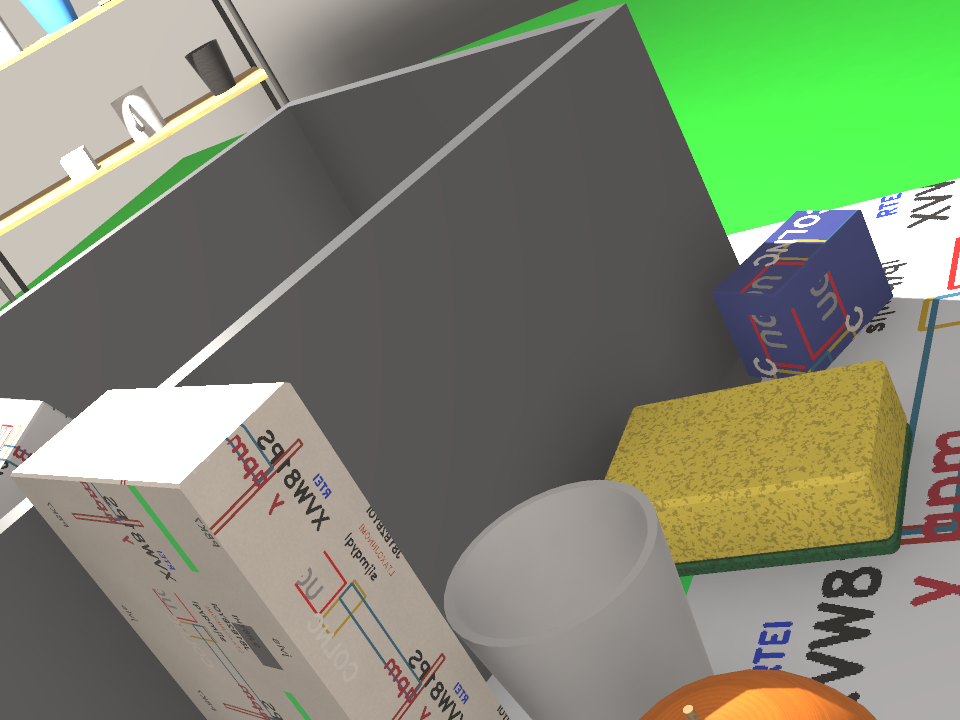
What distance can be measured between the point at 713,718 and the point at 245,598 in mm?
115

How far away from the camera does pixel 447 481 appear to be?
43.6 centimetres

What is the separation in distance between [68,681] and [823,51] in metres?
3.114

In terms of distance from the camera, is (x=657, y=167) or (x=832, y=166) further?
(x=832, y=166)

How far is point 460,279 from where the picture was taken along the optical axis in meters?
0.440

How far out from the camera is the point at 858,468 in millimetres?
392

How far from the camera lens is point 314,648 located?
286mm

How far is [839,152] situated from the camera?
8.388ft

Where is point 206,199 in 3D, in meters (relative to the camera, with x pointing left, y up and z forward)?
(0.150, 0.088, 0.648)

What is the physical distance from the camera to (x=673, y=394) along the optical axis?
1.720ft

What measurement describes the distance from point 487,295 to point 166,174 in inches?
245.27

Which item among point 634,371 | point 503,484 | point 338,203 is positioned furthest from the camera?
point 338,203

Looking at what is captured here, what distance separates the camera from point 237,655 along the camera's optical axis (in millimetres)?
311

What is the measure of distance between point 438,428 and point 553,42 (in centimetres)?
19.9

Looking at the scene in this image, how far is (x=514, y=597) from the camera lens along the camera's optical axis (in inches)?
14.64

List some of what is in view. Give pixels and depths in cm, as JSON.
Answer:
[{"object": "box", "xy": [804, 294], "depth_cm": 50.2}]

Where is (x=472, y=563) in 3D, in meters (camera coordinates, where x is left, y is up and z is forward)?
(0.002, -0.063, 0.363)

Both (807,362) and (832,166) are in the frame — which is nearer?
(807,362)
